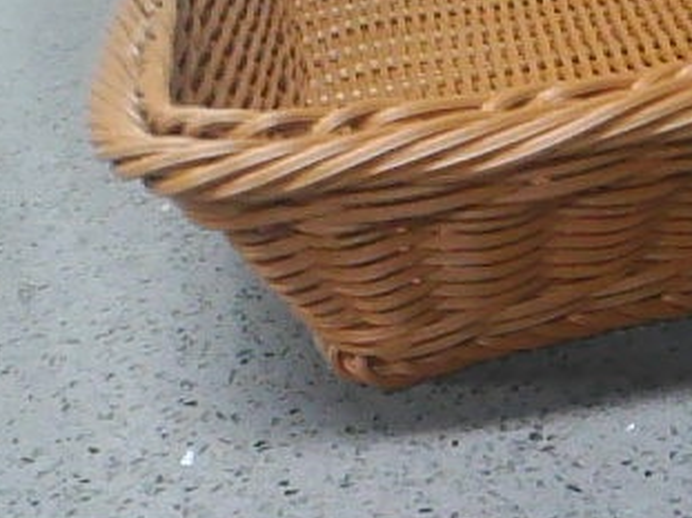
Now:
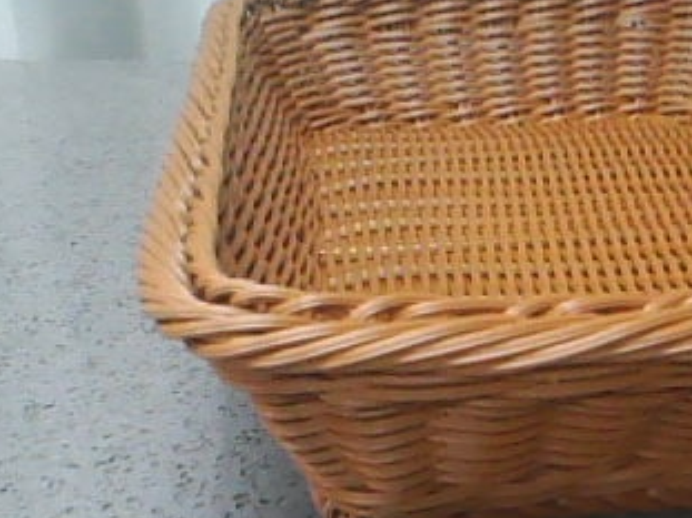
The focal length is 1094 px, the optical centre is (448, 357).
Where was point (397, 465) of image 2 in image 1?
[393, 295]
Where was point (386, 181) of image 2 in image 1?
[370, 22]
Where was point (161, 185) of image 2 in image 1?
[112, 32]
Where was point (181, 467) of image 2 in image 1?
[182, 331]
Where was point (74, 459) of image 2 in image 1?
[73, 334]
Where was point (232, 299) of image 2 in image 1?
[185, 129]
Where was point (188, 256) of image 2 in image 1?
[138, 95]
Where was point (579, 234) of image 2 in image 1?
[577, 50]
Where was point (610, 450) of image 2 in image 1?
[617, 254]
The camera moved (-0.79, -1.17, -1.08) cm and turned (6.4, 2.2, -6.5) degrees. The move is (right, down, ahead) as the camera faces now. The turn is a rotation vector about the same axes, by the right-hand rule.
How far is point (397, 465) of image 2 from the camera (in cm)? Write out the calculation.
In image 1: (393, 295)
Lens distortion: small
Corrected for the turn = (393, 295) rotated by (-6.4, -2.2, 6.5) degrees = (351, 409)
Disparity in y = 409 − 465 = -56 px
Pixels from centre = 409 − 357 = 52 px
Depth = (focal length × move down − pixels from centre × move ahead) ÷ disparity = (1094 × (-1.17) − 52 × (-1.08)) ÷ (-56) = (-1279.98 − (-56.16)) ÷ (-56) = -1223.82 ÷ (-56) = 21.9 cm
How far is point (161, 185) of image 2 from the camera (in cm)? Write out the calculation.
In image 1: (112, 32)
Lens distortion: small
Corrected for the turn = (112, 32) rotated by (-6.4, -2.2, 6.5) degrees = (107, 121)
Disparity in y = 121 − 185 = -64 px
Pixels from centre = 121 − 357 = -236 px
Depth = (focal length × move down − pixels from centre × move ahead) ÷ disparity = (1094 × (-1.17) − (-236) × (-1.08)) ÷ (-64) = (-1279.98 − 254.88) ÷ (-64) = -1534.86 ÷ (-64) = 24.0 cm
